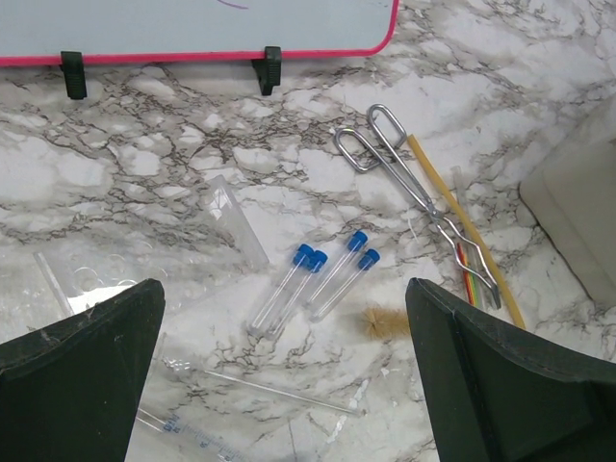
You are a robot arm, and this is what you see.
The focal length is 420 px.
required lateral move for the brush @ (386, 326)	right
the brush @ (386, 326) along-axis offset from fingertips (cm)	9.3
